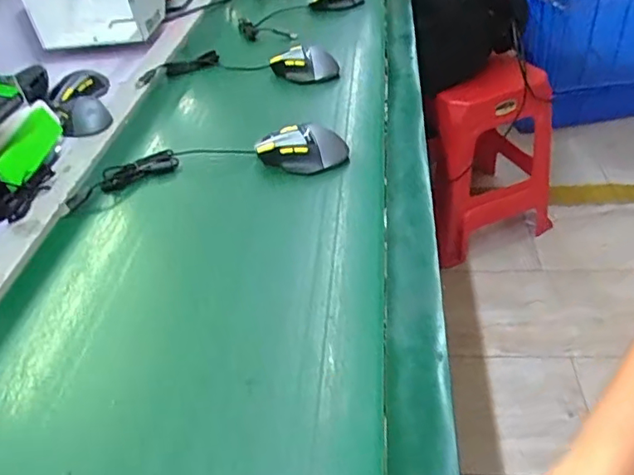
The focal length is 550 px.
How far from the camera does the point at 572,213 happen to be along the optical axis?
1647 millimetres

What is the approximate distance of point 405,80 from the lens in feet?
2.723

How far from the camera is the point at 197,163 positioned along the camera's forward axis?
2.320 feet

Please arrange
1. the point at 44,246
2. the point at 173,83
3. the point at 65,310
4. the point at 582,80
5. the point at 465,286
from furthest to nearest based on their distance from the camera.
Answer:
the point at 582,80, the point at 465,286, the point at 173,83, the point at 44,246, the point at 65,310

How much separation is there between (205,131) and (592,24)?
1458mm

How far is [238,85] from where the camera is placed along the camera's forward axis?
3.055 feet

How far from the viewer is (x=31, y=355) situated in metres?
0.506

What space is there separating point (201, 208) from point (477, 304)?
38.13 inches

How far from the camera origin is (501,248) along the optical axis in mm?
1562

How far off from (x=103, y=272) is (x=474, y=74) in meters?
1.125

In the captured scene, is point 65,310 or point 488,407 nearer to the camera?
point 65,310

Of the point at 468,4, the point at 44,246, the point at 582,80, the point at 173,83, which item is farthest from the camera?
the point at 582,80

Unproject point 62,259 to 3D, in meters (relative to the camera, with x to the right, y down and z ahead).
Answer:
(-0.275, 0.024, 0.594)

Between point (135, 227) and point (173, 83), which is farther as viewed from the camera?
point (173, 83)

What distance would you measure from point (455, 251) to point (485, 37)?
56.2 cm

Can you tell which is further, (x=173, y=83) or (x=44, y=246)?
(x=173, y=83)

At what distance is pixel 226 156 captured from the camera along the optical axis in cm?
70.6

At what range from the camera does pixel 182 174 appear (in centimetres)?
70.9

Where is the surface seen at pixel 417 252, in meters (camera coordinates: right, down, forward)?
(0.103, 0.016, 0.560)

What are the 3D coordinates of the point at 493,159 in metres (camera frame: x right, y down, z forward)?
(0.567, -0.252, 1.765)

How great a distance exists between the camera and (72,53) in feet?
3.339

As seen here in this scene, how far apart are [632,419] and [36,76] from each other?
0.925 m

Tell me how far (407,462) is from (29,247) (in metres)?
0.467
